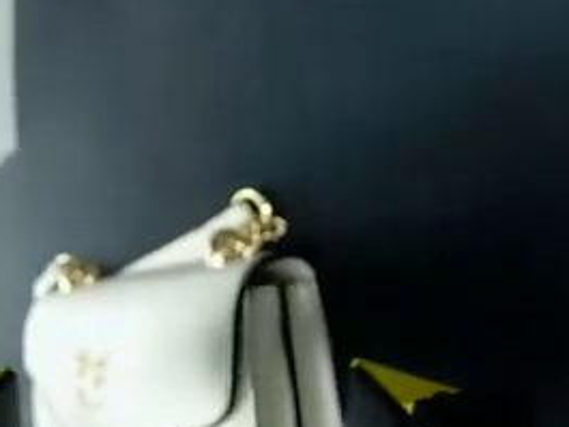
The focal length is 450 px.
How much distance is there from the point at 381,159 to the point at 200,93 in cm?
10.9

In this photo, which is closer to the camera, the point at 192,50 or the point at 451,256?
the point at 451,256

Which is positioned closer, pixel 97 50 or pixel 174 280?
pixel 174 280

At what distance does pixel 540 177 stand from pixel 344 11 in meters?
0.10

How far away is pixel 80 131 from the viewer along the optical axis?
1.036ft

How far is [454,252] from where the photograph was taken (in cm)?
15.4

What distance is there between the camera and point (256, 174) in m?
0.21

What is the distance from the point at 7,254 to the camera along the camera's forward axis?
0.44 m

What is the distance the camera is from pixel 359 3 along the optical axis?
0.564ft

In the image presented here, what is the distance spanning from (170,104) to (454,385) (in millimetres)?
202

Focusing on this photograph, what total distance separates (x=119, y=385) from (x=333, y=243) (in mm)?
111

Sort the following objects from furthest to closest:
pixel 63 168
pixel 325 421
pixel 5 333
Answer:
pixel 5 333
pixel 63 168
pixel 325 421

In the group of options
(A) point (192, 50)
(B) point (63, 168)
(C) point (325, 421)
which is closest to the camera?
(C) point (325, 421)

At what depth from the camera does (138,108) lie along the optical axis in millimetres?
268

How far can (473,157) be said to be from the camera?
149 mm

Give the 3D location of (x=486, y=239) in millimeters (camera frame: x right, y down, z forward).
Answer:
(70, 9, 146)

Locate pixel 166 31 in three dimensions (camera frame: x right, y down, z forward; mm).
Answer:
(-66, -109, 249)

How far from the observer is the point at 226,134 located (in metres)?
0.22

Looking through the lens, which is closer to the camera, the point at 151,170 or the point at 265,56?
the point at 265,56

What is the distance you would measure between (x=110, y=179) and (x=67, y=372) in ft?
0.44

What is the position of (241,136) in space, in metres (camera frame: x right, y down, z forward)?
(-0.020, -0.037, 0.215)

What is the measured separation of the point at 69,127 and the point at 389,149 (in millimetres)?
266

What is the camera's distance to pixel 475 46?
0.475 ft
